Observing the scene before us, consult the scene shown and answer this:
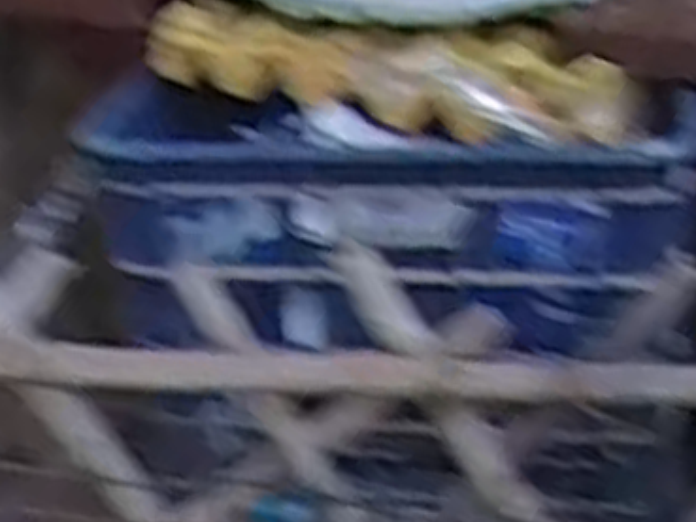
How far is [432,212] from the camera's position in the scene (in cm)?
72.8

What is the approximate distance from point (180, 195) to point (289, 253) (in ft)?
0.227

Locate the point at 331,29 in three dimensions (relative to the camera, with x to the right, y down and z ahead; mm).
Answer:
(-9, -135, 773)

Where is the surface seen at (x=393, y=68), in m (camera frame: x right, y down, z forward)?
(0.027, -0.112, 0.772)

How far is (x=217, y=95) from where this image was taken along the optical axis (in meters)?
0.839

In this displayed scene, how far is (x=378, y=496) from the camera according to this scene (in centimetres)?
79.3

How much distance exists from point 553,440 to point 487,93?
20.9 cm

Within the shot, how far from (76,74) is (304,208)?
0.569m

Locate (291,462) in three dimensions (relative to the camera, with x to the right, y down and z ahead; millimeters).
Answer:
(-33, 119, 789)

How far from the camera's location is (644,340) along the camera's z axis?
753 millimetres

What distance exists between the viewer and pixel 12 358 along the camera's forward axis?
778 mm

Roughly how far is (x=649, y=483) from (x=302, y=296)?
0.237 meters

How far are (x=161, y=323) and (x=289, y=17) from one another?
0.637 ft

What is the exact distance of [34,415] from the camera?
805mm

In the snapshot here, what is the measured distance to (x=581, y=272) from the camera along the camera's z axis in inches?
29.03

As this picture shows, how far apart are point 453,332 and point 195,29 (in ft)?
0.824

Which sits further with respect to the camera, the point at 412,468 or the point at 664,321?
the point at 412,468

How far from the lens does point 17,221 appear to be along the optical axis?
3.180 feet

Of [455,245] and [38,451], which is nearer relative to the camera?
[455,245]

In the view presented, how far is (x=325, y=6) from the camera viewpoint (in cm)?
76.1
